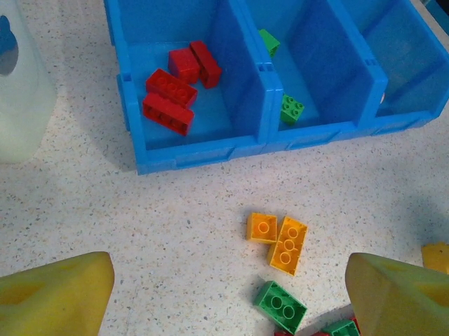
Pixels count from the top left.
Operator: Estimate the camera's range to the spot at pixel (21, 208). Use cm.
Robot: 29.2 centimetres
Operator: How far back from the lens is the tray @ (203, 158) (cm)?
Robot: 32.1 centimetres
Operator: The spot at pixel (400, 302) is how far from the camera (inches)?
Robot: 2.6 inches
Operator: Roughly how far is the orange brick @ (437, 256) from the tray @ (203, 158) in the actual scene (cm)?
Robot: 33.8 centimetres
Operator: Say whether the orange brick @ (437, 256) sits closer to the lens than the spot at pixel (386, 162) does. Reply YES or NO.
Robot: YES
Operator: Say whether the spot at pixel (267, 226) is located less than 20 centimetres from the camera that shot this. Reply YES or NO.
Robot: NO
